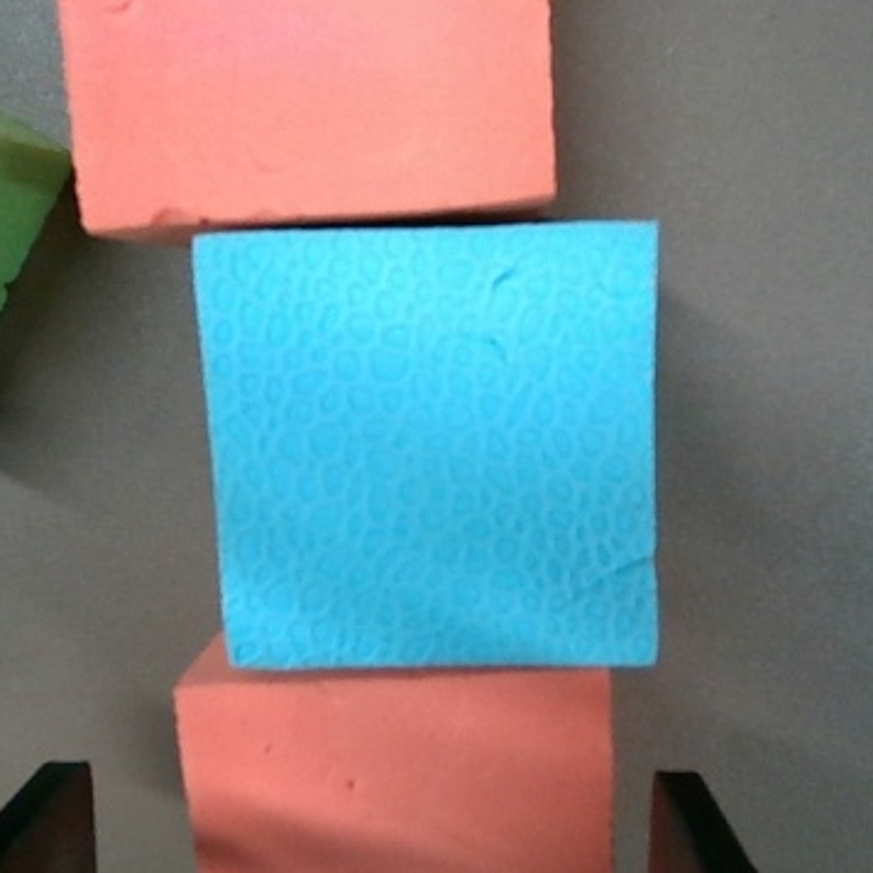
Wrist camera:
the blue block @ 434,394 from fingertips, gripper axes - 1.1 centimetres right, then 7.4 centimetres up, then 3.4 centimetres back
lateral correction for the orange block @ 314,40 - 0.4 centimetres left
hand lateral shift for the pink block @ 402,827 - 0.6 centimetres right
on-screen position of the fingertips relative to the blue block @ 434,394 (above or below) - below
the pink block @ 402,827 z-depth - 13.5 centimetres
